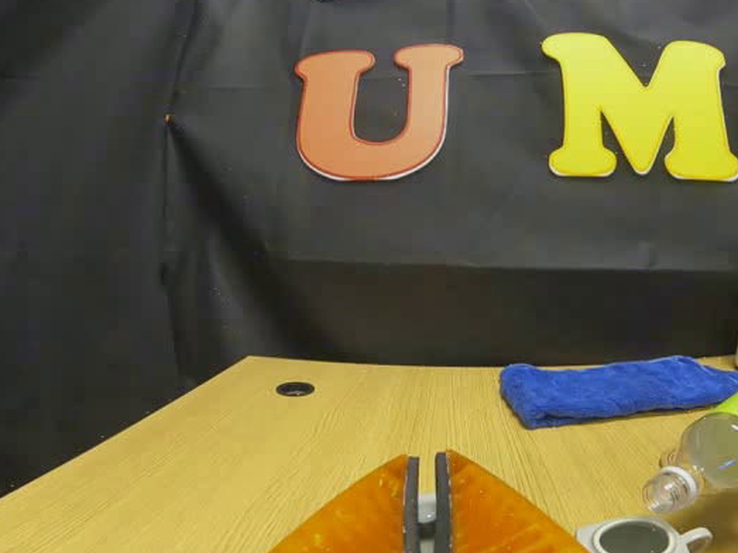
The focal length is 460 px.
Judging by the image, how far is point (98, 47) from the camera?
0.624m

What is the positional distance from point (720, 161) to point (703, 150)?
0.038 m

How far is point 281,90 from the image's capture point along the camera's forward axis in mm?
802

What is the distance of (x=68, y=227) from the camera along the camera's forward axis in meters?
0.625

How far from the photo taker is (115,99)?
2.250 feet

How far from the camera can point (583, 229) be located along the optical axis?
0.643 m

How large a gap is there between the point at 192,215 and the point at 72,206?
0.249m

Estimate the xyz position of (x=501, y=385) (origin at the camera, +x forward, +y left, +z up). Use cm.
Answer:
(57.1, -17.5, -16.8)

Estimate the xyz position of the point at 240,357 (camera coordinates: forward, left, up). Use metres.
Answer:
(0.831, 0.249, -0.176)

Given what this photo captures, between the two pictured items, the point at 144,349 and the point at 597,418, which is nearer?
the point at 597,418

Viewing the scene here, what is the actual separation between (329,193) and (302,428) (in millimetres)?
457

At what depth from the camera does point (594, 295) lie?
0.638 metres

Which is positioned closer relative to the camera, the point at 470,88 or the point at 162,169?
the point at 470,88

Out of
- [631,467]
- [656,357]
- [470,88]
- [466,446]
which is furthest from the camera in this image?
[470,88]

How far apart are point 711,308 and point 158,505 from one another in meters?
0.805

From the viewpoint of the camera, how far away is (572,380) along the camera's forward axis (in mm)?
541

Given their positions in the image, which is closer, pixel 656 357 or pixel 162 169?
pixel 656 357

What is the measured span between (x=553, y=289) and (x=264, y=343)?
519mm

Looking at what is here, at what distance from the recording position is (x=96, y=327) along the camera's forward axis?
26.37 inches

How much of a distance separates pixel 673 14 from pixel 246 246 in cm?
96.7

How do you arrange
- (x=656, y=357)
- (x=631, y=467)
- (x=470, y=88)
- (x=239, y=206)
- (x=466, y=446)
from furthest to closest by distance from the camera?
(x=239, y=206) > (x=470, y=88) > (x=656, y=357) > (x=466, y=446) > (x=631, y=467)

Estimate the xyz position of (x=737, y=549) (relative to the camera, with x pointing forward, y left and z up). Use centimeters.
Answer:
(17.4, -24.5, -22.1)

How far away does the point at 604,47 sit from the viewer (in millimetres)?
619
